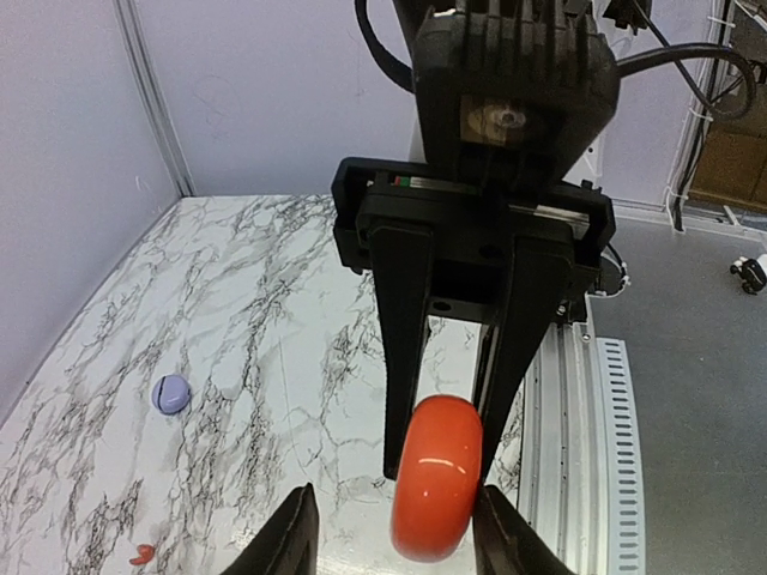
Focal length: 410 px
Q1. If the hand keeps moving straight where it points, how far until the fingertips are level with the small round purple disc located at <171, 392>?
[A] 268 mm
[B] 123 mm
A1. A

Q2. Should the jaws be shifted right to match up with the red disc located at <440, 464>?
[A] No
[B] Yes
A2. B

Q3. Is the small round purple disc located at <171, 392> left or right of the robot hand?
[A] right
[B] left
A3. B

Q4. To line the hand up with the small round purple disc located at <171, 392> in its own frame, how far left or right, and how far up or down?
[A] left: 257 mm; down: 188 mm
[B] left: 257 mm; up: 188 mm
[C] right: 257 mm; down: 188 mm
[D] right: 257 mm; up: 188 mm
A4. A

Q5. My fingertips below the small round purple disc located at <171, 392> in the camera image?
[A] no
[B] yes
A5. B

